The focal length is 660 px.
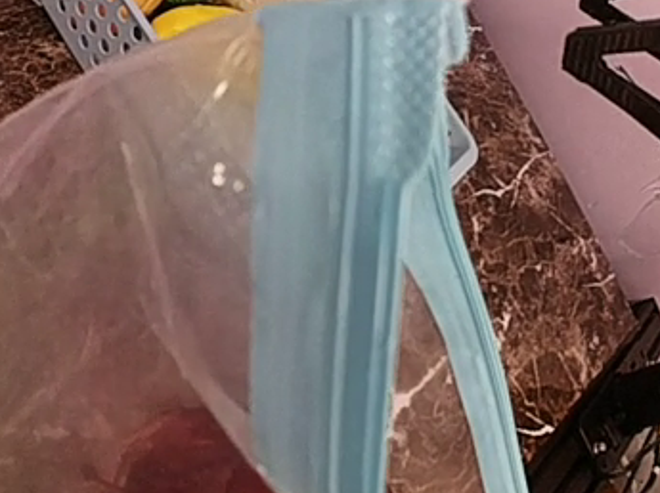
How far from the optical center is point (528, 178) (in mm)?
693

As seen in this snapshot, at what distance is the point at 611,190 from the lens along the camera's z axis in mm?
781

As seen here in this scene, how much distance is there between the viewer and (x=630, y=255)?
797 millimetres

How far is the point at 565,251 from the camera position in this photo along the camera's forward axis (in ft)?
2.240

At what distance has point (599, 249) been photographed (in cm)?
74.1

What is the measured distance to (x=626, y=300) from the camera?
0.736 meters

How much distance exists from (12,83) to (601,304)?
2.031 ft

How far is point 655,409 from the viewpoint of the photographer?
57.2cm

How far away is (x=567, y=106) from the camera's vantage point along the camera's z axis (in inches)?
31.18

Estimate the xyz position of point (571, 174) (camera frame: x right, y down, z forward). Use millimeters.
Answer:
(313, -93, 811)

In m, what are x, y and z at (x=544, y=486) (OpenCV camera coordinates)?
(0.177, 0.204, 0.507)

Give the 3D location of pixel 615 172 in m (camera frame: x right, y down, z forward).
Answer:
(0.360, -0.092, 0.773)

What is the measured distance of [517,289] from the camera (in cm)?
59.4
